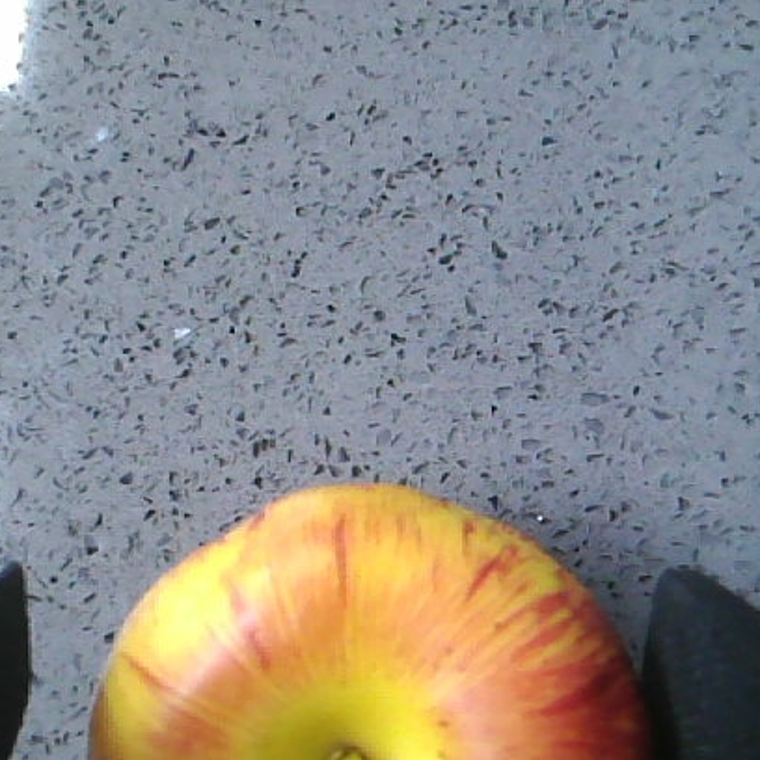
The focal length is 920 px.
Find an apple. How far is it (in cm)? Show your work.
Pixel: (369, 688)
Opposite edges: (103, 681), (634, 681)
Apparent span = 634 - 103 = 531 px
Real span ≈ 6.3 cm
Distance = focal length * real span / apparent span = 920 * 6.3 / 531 = 10.9 cm
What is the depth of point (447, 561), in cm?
10.6
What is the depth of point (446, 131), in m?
0.192
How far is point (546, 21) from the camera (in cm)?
19.7
